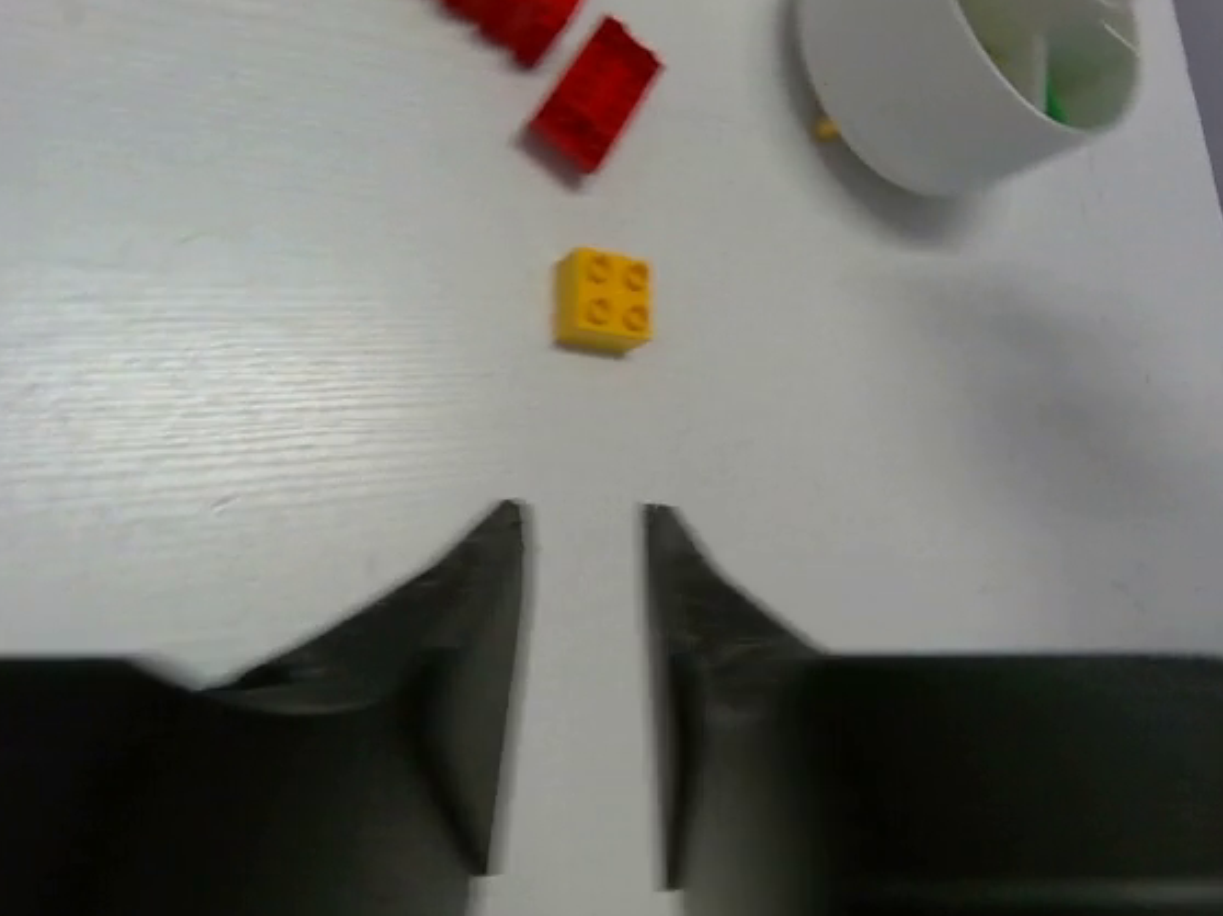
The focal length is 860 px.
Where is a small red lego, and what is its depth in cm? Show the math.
Location: (603, 84)
Opposite edges: (567, 73), (629, 118)
Span in pixels = √((629 − 567)² + (118 − 73)²) = 77 px
Physical span ≈ 2.9 cm
Distance from the camera = focal length × physical span / span in pixels = 860 × 2.9 / 77 = 32.4 cm
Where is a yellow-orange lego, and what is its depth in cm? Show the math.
Location: (603, 288)
Opposite edges: (602, 351), (607, 252)
Span in pixels = √((607 − 602)² + (351 − 252)²) = 99 px
Physical span ≈ 3.6 cm
Distance from the camera = focal length × physical span / span in pixels = 860 × 3.6 / 99 = 31.3 cm
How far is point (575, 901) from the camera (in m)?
0.289
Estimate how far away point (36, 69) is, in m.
0.250
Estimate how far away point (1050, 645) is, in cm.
43.9
